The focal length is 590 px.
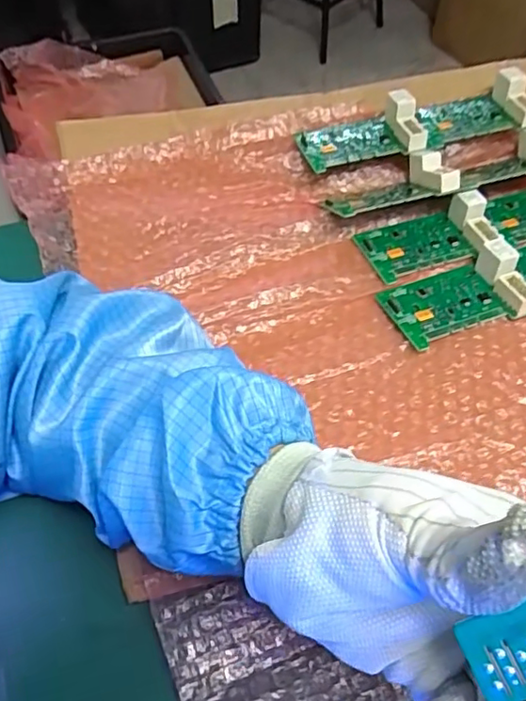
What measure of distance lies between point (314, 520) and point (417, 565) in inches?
1.66

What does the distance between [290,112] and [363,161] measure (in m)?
0.08

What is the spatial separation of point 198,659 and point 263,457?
0.12 m

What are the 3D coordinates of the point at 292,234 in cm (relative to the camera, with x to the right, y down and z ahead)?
(2.2, -8.4, 45.5)

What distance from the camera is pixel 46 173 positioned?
484mm

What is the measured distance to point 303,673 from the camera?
11.01 inches

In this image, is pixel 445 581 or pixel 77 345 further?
pixel 77 345

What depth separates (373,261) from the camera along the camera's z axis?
0.45 m

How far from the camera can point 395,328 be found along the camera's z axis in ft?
1.33

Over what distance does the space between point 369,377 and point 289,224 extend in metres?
0.15

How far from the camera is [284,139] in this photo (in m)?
0.52

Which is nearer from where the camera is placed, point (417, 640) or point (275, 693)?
point (417, 640)

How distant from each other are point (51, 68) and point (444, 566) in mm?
1645

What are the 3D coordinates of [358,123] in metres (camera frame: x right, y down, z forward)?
(0.081, -0.187, 0.529)

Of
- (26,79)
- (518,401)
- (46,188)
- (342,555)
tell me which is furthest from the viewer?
(26,79)

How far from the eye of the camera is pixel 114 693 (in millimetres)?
275

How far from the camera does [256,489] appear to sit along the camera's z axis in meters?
0.23

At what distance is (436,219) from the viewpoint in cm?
47.5

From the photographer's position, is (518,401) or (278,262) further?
(278,262)

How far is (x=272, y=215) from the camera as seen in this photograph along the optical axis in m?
0.47

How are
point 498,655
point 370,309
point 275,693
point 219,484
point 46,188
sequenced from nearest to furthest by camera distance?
point 498,655 → point 219,484 → point 275,693 → point 370,309 → point 46,188

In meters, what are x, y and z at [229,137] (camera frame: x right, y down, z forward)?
(-0.027, -0.169, 0.511)

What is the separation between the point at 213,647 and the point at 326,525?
12.9 cm
